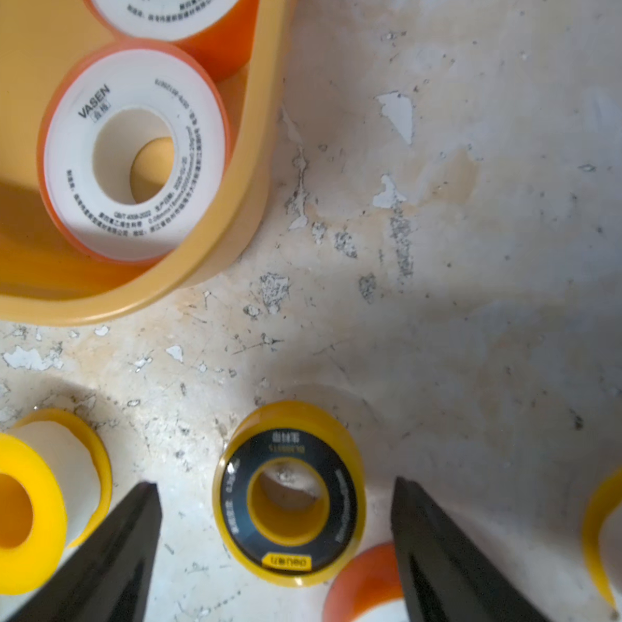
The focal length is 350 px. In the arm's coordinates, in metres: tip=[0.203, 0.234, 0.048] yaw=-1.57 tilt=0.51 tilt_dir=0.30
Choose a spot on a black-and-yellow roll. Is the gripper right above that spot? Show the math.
Black-and-yellow roll: pixel (293, 547)
Going straight down, the gripper lands at: (275, 462)
Error right in the picture ≈ 0.006 m
Error up in the picture ≈ -0.028 m
Picture right, in the arm's axes = (cos(yaw), sin(yaw)) = (cos(-1.57), sin(-1.57)) = (0.001, -1.000)
Picture up, in the arm's axes = (-sin(yaw), cos(yaw)) = (1.000, 0.001)
Move = error right × picture right + error up × picture up = 0.006 × (0.001, -1.000) + (-0.028) × (1.000, 0.001) = (-0.028, -0.006) m
Target = tip + move = (0.203, 0.234) + (-0.028, -0.006) = (0.175, 0.228) m
Distance to move = √((-0.028)² + (-0.006)²) = 0.029 m
Lined up (within 0.02 m)? 0.029 ≥ 0.02, so no
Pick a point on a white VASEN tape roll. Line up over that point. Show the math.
White VASEN tape roll: pixel (137, 94)
Going straight down, the gripper lands at: (275, 462)
Error right in the picture ≈ -0.044 m
Error up in the picture ≈ 0.116 m
Picture right, in the arm's axes = (cos(yaw), sin(yaw)) = (cos(-1.57), sin(-1.57)) = (0.001, -1.000)
Picture up, in the arm's axes = (-sin(yaw), cos(yaw)) = (1.000, 0.001)
Move = error right × picture right + error up × picture up = -0.044 × (0.001, -1.000) + 0.116 × (1.000, 0.001) = (0.116, 0.044) m
Target = tip + move = (0.203, 0.234) + (0.116, 0.044) = (0.319, 0.278) m
Distance to move = √(0.116² + 0.044²) = 0.124 m
Lined up to begin with (within 0.02 m)? 0.124 ≥ 0.02, so no
